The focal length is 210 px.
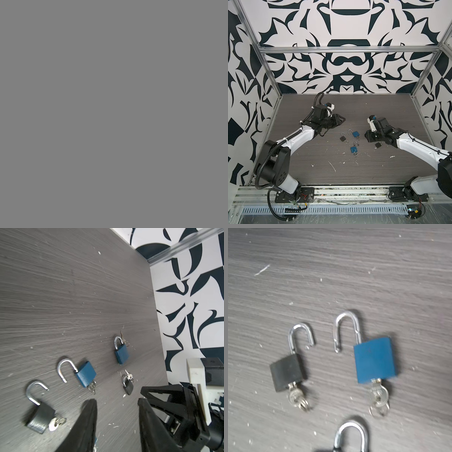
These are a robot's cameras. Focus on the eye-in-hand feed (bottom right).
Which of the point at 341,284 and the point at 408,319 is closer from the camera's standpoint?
the point at 408,319

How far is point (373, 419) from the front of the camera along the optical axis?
0.19 m

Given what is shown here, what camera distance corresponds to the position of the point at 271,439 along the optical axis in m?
0.24

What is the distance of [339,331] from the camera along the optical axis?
22.8 cm

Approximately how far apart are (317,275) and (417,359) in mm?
142

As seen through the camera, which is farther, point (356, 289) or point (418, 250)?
point (356, 289)

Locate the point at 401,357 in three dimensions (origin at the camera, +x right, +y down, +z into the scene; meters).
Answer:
(0.057, 0.015, 0.189)

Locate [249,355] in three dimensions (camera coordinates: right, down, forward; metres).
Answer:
(-0.099, 0.019, 0.278)

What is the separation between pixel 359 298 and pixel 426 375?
4.00 inches

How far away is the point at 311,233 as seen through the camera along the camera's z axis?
0.27 meters

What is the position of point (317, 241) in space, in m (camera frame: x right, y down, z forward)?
(-0.020, -0.102, 0.266)

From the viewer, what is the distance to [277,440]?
0.23 metres

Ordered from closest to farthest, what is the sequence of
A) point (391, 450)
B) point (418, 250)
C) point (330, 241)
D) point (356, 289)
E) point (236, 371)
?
point (391, 450) → point (418, 250) → point (356, 289) → point (330, 241) → point (236, 371)

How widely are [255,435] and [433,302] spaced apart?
0.23 metres

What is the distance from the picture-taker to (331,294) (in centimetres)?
24.2

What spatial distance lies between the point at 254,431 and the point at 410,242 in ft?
0.81

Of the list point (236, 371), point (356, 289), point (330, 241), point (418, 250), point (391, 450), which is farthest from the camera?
point (236, 371)

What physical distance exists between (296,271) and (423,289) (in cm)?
14.8

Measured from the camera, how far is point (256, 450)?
245 mm

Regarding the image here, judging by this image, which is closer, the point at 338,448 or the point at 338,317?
the point at 338,448

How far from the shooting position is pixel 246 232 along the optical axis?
0.32 m

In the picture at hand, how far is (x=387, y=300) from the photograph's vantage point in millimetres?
209

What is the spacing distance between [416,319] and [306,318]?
121mm
